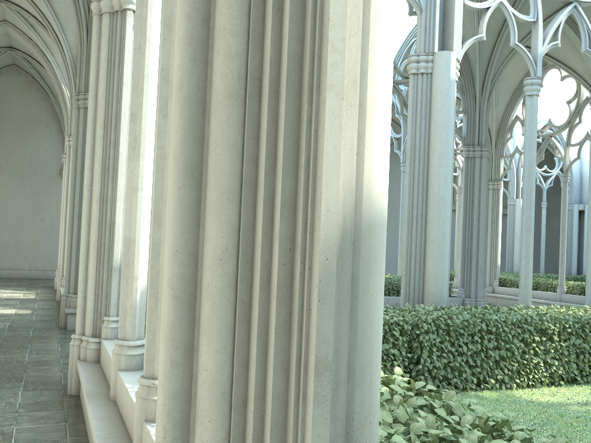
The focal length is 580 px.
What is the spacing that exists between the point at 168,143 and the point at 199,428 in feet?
6.56

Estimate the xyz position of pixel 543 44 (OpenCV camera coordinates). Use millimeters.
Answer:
(3447, -2456, 8163)

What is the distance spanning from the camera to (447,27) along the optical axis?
7.56 meters

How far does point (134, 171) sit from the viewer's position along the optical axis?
4379 mm

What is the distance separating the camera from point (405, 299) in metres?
7.27

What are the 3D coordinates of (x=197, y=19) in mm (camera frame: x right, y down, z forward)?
(-266, -545, 1580)

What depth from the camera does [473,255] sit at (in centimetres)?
1326

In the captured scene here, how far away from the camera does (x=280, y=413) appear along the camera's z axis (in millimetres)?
1417

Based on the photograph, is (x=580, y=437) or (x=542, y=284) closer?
(x=580, y=437)

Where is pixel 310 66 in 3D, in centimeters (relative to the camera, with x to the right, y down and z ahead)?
(4, -38, 143)

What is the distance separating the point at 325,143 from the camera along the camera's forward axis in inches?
55.1

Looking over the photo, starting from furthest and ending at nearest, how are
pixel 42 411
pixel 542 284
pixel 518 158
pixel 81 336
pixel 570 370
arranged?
pixel 518 158
pixel 542 284
pixel 570 370
pixel 81 336
pixel 42 411

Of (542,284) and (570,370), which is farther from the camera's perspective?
(542,284)

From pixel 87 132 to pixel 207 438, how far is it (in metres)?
4.97

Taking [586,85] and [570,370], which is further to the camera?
[586,85]

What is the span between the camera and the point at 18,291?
52.4ft

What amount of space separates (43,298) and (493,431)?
14310mm

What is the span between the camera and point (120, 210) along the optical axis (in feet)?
18.5

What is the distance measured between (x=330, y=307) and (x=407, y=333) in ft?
15.8

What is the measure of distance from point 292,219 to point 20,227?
22.2m

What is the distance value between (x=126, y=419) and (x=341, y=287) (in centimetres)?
274

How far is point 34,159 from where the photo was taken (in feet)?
70.3

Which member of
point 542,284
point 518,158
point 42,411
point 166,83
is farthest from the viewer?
point 518,158
